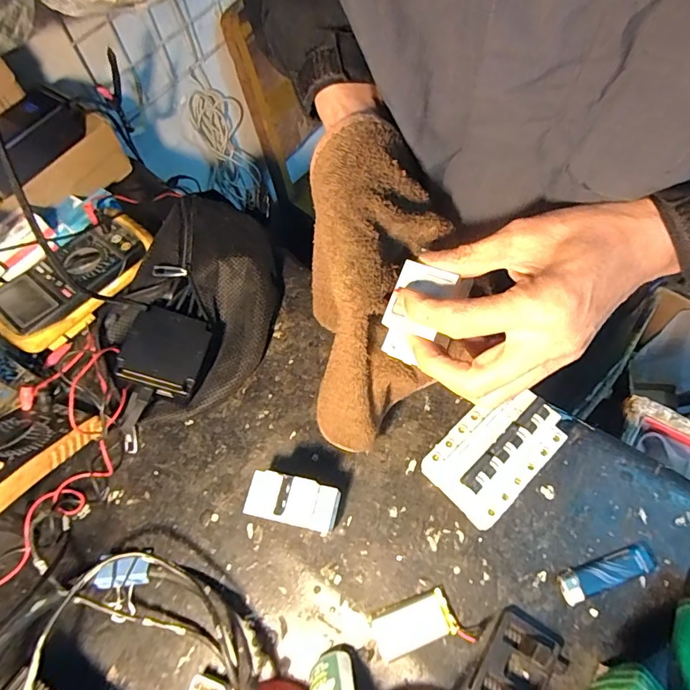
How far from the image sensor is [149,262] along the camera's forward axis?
515 mm

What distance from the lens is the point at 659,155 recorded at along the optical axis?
0.23 meters

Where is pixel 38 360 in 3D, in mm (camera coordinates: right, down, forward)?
(-349, 18, 543)

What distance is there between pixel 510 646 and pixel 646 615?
12.0 cm

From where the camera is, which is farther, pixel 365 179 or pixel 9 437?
pixel 9 437

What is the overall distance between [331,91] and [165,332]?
0.29m

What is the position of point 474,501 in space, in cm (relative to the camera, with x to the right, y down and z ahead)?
(10.9, 13.1, 38.7)

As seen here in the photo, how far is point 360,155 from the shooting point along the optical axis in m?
0.28

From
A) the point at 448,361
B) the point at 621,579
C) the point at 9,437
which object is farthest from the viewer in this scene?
the point at 9,437

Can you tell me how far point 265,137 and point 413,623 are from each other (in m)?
0.94

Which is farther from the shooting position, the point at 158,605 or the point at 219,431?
the point at 219,431

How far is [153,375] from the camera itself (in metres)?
0.45

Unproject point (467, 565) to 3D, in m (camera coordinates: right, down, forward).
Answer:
(0.110, 0.196, 0.413)

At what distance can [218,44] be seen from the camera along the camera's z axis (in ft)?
2.79

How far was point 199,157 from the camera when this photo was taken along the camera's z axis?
0.94m

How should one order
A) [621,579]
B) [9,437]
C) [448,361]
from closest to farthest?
[448,361] < [621,579] < [9,437]

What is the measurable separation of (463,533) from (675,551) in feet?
0.61

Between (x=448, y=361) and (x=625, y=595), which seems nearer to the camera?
(x=448, y=361)

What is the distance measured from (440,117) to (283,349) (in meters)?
0.30

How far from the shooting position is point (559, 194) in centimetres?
29.5

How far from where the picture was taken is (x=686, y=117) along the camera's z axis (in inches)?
8.53

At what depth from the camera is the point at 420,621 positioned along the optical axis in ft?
1.30

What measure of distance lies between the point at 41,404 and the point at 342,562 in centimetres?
34.1
